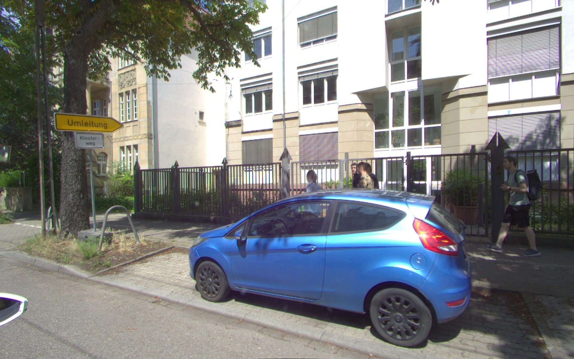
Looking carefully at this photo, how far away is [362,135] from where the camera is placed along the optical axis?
1395 cm

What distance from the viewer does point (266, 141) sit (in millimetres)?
16480

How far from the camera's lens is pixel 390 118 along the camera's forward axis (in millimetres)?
13712

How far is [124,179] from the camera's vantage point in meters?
20.8

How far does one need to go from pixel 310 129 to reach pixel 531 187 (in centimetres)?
1064

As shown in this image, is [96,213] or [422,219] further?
[96,213]

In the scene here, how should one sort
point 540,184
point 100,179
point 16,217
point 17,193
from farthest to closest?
point 100,179
point 17,193
point 16,217
point 540,184

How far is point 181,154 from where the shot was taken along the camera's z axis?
2403cm

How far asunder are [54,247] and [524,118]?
49.9 feet

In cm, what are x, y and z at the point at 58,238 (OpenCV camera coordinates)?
(-563, 126, 721)

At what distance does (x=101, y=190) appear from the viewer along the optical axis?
22.7 meters

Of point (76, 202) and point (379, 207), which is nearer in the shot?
point (379, 207)

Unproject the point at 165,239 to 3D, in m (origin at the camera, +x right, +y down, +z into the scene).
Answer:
(-3.20, 1.38, 7.70)

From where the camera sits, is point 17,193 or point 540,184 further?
point 17,193

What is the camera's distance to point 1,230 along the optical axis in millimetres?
10567

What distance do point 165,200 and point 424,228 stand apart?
11.3 m

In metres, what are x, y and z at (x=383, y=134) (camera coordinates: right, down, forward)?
(4.95, -2.50, 15.19)

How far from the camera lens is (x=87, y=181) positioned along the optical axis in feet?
24.5

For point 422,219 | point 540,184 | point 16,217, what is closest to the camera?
point 422,219

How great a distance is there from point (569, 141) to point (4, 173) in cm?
3259

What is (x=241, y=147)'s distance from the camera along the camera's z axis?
56.7 feet

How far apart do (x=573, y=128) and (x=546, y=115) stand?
0.91 meters

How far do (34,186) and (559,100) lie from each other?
27.8m
